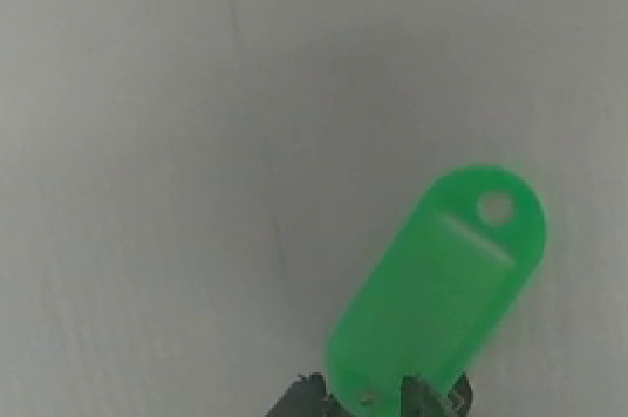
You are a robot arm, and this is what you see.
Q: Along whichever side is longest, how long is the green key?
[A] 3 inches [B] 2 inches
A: [B]
